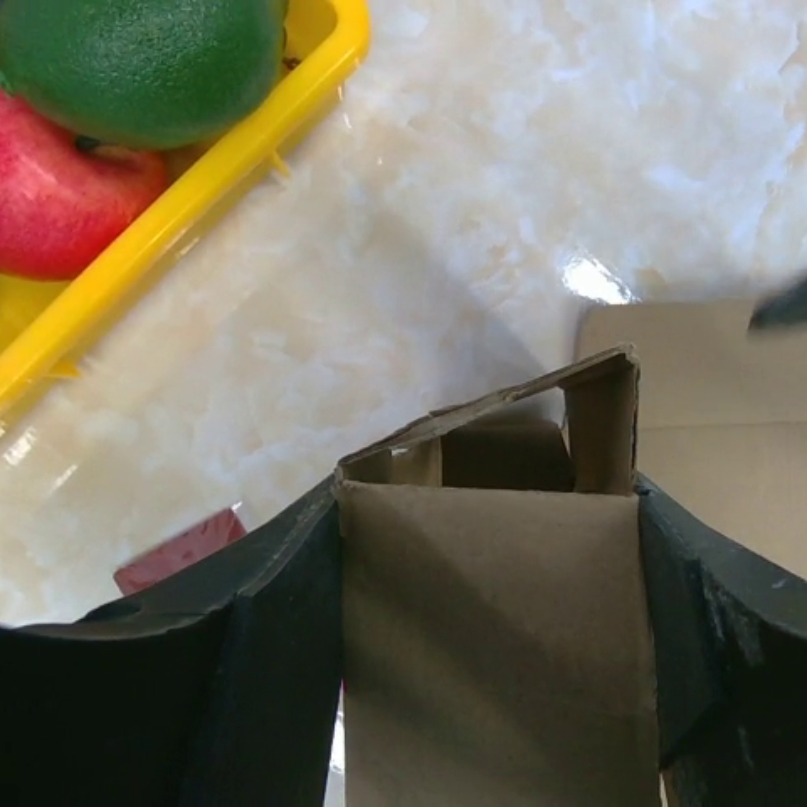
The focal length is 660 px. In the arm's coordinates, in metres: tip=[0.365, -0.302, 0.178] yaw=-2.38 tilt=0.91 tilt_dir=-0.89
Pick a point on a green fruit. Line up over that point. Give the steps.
Green fruit: at (137, 74)
Going straight down, the gripper lands at: (488, 489)
Offset right in the image ≈ -0.100 m
Offset up in the image ≈ 0.119 m
Image right, in the arm's axes = (cos(yaw), sin(yaw)) = (cos(-2.38), sin(-2.38)) = (-0.724, -0.690)
Image up, in the arm's axes = (-sin(yaw), cos(yaw)) = (0.690, -0.724)
Move = offset right × image right + offset up × image up = -0.100 × (-0.724, -0.690) + 0.119 × (0.690, -0.724) = (0.155, -0.017) m
Goal = tip + move = (0.365, -0.302) + (0.155, -0.017) = (0.520, -0.319) m
Distance to move = √(0.155² + (-0.017)²) = 0.156 m
Lined up before moving (within 0.02 m)? 0.156 ≥ 0.02, so no
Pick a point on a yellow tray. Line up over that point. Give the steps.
Yellow tray: at (44, 327)
Going straight down, the gripper lands at: (488, 489)
Offset right in the image ≈ -0.149 m
Offset up in the image ≈ 0.051 m
Image right, in the arm's axes = (cos(yaw), sin(yaw)) = (cos(-2.38), sin(-2.38)) = (-0.724, -0.690)
Image up, in the arm's axes = (-sin(yaw), cos(yaw)) = (0.690, -0.724)
Move = offset right × image right + offset up × image up = -0.149 × (-0.724, -0.690) + 0.051 × (0.690, -0.724) = (0.143, 0.066) m
Goal = tip + move = (0.365, -0.302) + (0.143, 0.066) = (0.508, -0.236) m
Distance to move = √(0.143² + 0.066²) = 0.157 m
Lined up before moving (within 0.02 m)? 0.157 ≥ 0.02, so no
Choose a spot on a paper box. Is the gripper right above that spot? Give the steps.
Paper box: at (500, 664)
Going straight down, the gripper lands at: (488, 489)
Offset right in the image ≈ -0.001 m
Offset up in the image ≈ -0.030 m
Image right, in the arm's axes = (cos(yaw), sin(yaw)) = (cos(-2.38), sin(-2.38)) = (-0.724, -0.690)
Image up, in the arm's axes = (-sin(yaw), cos(yaw)) = (0.690, -0.724)
Move = offset right × image right + offset up × image up = -0.001 × (-0.724, -0.690) + (-0.030) × (0.690, -0.724) = (-0.020, 0.022) m
Goal = tip + move = (0.365, -0.302) + (-0.020, 0.022) = (0.345, -0.280) m
Distance to move = √((-0.020)² + 0.022²) = 0.030 m
Lined up (within 0.02 m)? 0.030 ≥ 0.02, so no
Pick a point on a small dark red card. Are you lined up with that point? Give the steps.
Small dark red card: at (160, 562)
Going straight down, the gripper lands at: (488, 489)
Offset right in the image ≈ -0.136 m
Offset up in the image ≈ -0.044 m
Image right, in the arm's axes = (cos(yaw), sin(yaw)) = (cos(-2.38), sin(-2.38)) = (-0.724, -0.690)
Image up, in the arm's axes = (-sin(yaw), cos(yaw)) = (0.690, -0.724)
Move = offset right × image right + offset up × image up = -0.136 × (-0.724, -0.690) + (-0.044) × (0.690, -0.724) = (0.068, 0.126) m
Goal = tip + move = (0.365, -0.302) + (0.068, 0.126) = (0.433, -0.176) m
Distance to move = √(0.068² + 0.126²) = 0.143 m
Lined up (within 0.02 m)? 0.143 ≥ 0.02, so no
